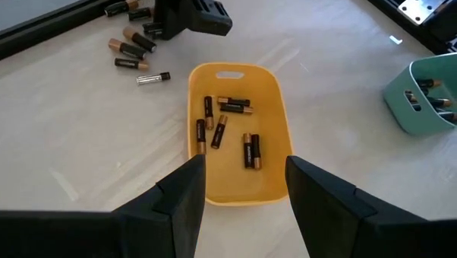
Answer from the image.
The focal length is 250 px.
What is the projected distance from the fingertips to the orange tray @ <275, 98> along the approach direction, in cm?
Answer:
18.1 cm.
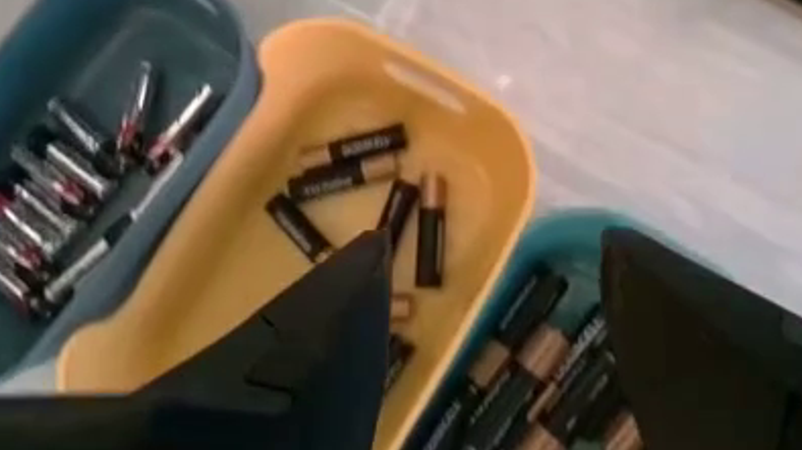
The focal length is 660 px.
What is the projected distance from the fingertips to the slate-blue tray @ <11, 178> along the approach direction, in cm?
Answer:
15.3 cm.
